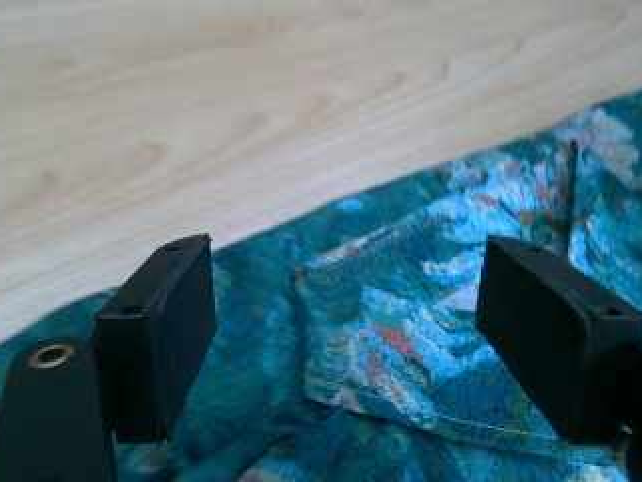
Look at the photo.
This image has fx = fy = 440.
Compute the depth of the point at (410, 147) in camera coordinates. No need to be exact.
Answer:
8 inches
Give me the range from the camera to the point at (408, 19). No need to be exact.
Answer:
11 inches
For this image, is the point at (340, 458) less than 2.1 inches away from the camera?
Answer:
no
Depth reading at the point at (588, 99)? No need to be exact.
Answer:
10 inches
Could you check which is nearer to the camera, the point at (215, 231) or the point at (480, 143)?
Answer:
the point at (215, 231)
